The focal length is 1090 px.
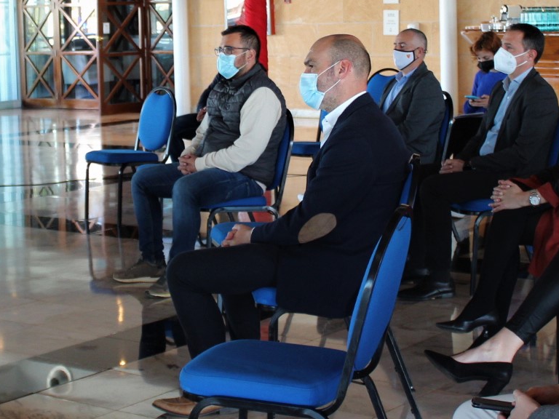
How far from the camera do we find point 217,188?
197 inches

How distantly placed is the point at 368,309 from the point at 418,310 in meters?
2.29

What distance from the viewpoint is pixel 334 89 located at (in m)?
3.29

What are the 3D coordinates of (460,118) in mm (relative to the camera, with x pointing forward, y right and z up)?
(5808, 954, 481)

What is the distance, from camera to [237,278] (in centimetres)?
320

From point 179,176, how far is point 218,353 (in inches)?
110

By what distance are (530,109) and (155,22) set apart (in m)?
12.5

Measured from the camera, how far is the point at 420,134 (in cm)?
534

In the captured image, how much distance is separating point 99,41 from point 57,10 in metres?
1.17

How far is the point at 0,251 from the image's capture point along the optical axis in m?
6.26

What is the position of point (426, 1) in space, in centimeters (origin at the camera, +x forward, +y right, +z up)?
(1379, 185, 263)

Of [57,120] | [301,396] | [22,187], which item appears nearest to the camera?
[301,396]

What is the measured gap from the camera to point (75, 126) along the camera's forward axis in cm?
1378

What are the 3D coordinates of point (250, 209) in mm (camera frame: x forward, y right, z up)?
(4215, -112, 3)

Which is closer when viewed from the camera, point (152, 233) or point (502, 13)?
point (152, 233)

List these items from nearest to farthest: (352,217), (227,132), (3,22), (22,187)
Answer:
1. (352,217)
2. (227,132)
3. (22,187)
4. (3,22)

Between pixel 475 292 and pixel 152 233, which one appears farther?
pixel 152 233

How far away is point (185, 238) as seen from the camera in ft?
16.4

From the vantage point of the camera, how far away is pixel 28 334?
14.9 feet

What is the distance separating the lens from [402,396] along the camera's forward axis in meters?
3.71

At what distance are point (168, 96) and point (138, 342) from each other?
7.86 ft

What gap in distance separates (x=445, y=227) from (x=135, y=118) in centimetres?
1090

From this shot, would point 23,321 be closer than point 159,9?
Yes
